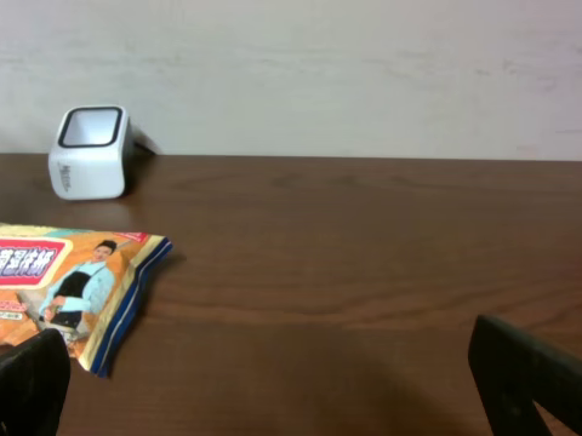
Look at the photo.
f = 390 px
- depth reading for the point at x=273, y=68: 21 inches
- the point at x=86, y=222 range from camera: 17 inches
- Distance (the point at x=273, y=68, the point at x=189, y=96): 5 inches
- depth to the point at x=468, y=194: 21 inches
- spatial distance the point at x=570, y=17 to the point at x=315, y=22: 13 inches
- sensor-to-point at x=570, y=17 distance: 21 inches
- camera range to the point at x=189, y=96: 22 inches
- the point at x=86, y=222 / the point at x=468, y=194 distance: 19 inches
